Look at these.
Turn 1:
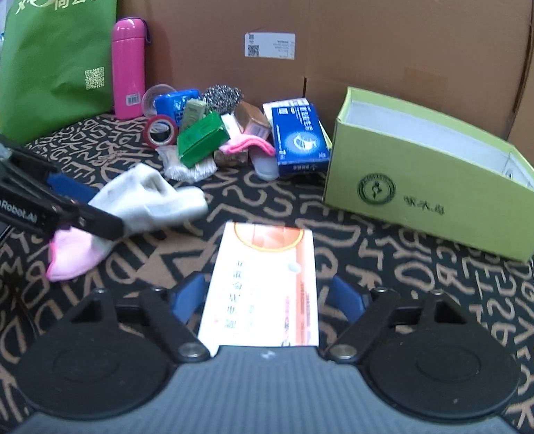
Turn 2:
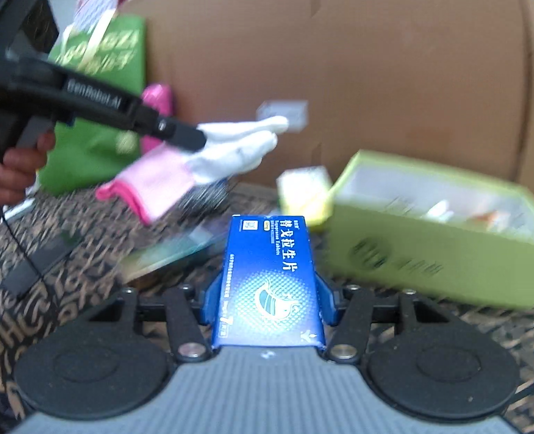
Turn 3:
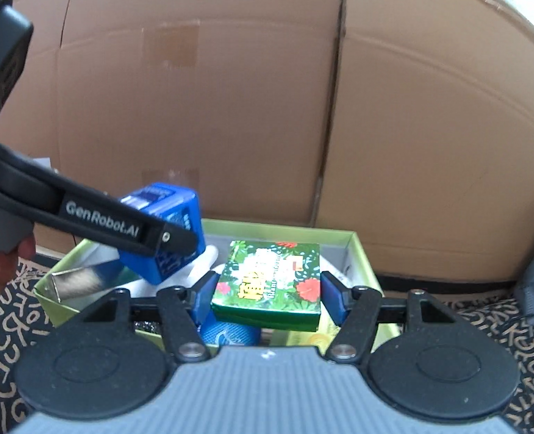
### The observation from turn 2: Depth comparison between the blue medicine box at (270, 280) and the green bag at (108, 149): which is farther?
The green bag.

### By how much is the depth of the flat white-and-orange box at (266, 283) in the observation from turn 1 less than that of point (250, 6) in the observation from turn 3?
1.9 in.

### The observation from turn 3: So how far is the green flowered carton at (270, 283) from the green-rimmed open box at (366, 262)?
~5.3 in.

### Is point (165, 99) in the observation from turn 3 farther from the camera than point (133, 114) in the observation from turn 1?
Nope.

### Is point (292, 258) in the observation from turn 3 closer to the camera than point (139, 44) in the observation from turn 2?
Yep.

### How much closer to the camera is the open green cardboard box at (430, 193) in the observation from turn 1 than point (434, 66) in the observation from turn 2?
2.3 in.

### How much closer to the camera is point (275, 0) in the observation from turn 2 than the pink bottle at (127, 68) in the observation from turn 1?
2.0 in.

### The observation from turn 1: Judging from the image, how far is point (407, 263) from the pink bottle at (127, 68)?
~19.6 in.

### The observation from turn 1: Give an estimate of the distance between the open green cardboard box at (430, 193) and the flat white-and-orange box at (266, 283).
~6.5 in.

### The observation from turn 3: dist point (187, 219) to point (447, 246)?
~12.6 in.

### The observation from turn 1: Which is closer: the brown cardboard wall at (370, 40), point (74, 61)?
The brown cardboard wall at (370, 40).

